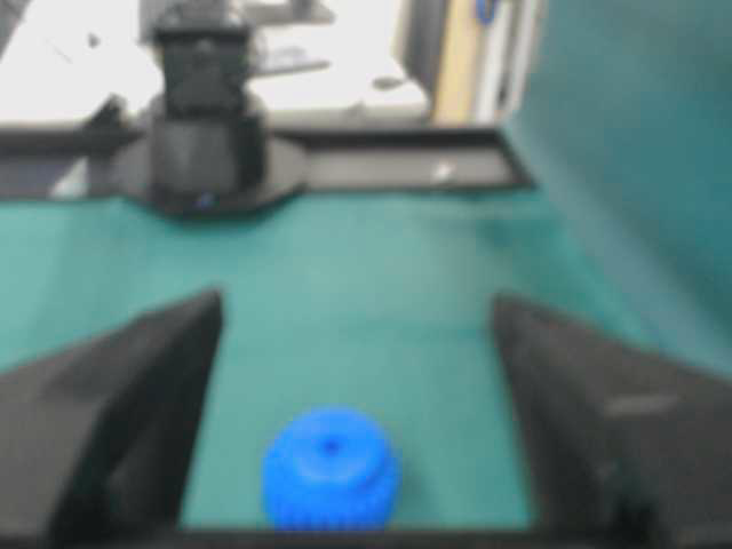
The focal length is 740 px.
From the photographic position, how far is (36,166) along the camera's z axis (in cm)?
81.6

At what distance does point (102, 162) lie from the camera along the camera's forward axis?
831 mm

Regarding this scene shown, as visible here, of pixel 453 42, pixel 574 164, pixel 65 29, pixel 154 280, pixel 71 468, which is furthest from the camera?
pixel 453 42

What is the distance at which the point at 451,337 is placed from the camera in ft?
1.986

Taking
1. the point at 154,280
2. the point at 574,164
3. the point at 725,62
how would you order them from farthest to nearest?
the point at 574,164 → the point at 154,280 → the point at 725,62

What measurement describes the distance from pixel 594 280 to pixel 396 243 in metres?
0.190

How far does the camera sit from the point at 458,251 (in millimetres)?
722

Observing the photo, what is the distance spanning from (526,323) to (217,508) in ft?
1.178

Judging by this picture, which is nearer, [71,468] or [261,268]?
[71,468]

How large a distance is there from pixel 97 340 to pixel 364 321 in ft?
1.651

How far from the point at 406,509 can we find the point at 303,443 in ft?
0.257

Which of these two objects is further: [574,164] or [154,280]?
[574,164]

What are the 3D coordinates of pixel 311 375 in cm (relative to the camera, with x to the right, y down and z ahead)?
(-3.7, 6.7, 55.6)

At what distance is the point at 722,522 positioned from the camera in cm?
7.9

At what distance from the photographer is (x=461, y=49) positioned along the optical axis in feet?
9.560

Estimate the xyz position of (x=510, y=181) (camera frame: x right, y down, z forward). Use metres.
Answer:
(0.171, -0.119, 0.851)

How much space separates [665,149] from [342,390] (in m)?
0.338

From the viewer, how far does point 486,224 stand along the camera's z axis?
771 mm

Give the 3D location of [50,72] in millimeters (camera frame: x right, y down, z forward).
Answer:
(-457, -313, 1093)

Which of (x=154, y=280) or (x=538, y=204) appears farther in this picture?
(x=538, y=204)

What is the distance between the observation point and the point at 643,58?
636mm

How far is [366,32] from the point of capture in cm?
138.0

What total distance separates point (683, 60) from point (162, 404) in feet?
1.944
